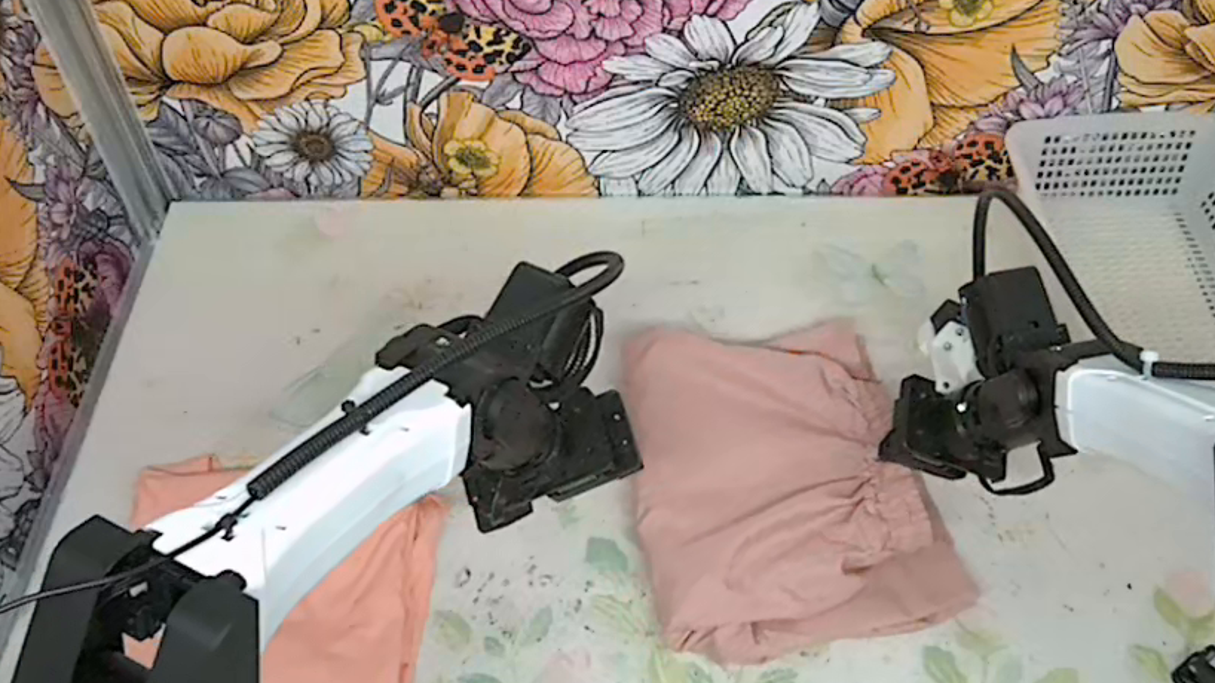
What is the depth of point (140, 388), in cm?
108.6
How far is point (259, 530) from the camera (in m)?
0.503
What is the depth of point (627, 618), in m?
0.934
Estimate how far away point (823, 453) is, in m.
1.003
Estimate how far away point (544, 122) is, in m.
1.198
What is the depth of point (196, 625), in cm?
45.6
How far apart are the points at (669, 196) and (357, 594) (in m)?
0.570
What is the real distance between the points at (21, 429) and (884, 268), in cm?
83.8
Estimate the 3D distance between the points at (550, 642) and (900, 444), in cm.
32.7
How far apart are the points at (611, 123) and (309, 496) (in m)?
0.727
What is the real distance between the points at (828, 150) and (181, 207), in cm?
71.8
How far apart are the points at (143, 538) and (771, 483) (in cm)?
59.4
